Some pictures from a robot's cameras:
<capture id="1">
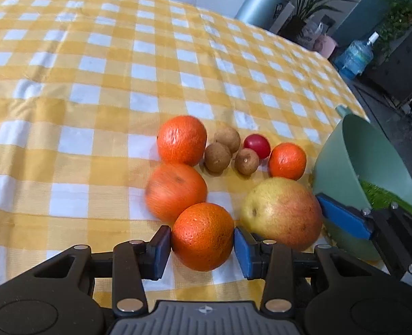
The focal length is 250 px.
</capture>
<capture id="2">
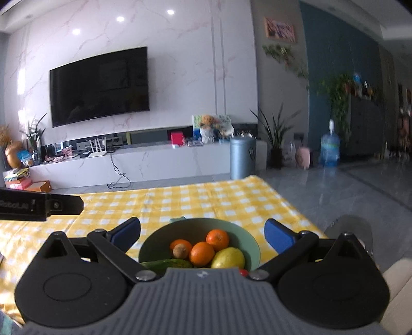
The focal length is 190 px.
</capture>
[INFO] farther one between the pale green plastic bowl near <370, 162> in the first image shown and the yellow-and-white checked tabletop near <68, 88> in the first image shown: The pale green plastic bowl.
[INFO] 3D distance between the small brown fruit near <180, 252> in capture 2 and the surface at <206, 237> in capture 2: 8.1 cm.
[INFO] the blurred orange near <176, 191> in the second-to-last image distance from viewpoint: 17.1 cm.
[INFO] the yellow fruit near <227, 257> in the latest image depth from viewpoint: 29.7 cm.
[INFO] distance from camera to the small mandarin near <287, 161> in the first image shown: 24.7 cm.
